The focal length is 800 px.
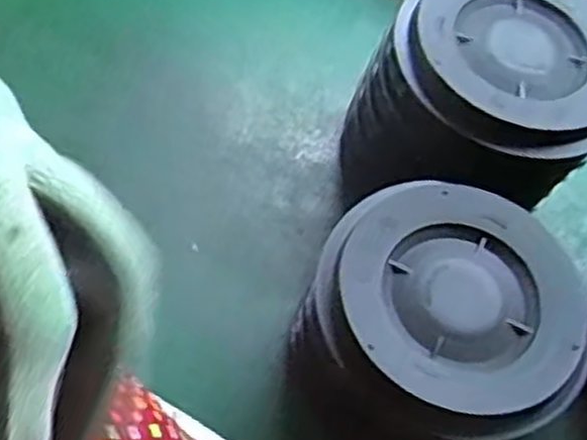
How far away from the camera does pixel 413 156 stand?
17.59 inches

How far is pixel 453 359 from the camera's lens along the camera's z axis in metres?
0.36

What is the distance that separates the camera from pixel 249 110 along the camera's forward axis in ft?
1.67

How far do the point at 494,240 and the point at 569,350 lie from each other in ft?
0.19

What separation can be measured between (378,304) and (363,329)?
0.02 meters

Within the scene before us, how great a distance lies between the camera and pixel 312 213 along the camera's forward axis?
0.47 meters

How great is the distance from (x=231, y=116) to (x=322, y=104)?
2.32 inches

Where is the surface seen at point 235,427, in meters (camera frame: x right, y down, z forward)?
(-0.029, 0.105, 0.406)

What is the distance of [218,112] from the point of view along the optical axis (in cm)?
50.6

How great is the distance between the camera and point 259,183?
0.48 meters

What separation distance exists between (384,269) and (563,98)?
0.12 m

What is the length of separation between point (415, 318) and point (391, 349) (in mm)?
21

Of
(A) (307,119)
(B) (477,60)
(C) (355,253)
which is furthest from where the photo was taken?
(A) (307,119)

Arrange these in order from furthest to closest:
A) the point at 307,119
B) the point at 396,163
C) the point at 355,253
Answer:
the point at 307,119 → the point at 396,163 → the point at 355,253

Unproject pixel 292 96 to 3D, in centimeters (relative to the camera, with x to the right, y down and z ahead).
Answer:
(-0.1, -7.9, 51.9)

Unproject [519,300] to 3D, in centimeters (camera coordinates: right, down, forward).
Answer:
(10.0, 3.6, 37.4)

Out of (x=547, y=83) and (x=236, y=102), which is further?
(x=236, y=102)

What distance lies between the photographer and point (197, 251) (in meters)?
0.45

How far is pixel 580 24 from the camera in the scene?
17.26 inches

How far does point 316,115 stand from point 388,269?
0.541ft

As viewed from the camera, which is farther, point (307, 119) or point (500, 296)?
point (307, 119)

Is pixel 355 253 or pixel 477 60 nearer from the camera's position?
pixel 355 253

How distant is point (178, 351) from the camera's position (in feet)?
1.38
